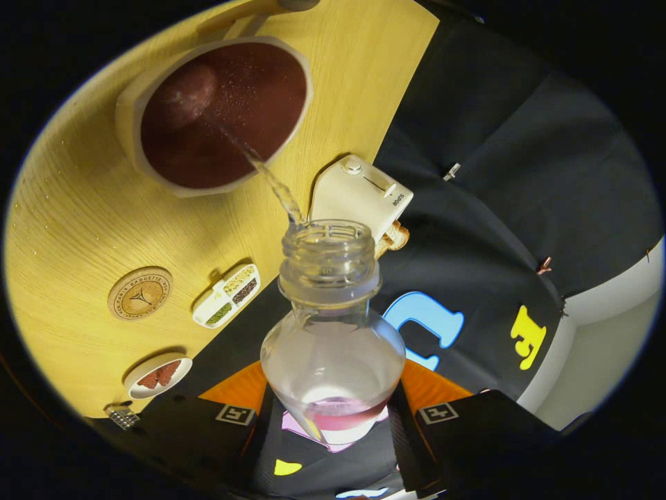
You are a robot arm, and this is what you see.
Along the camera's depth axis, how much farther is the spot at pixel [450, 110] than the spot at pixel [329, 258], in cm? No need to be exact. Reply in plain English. About 59 centimetres.
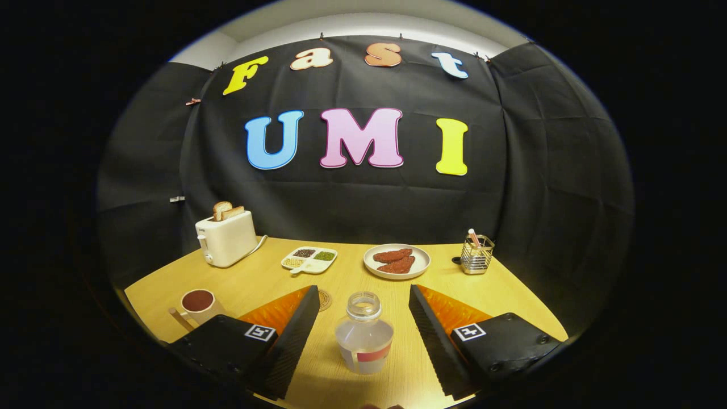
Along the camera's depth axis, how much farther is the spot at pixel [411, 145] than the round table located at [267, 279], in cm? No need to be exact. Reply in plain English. About 31 centimetres.
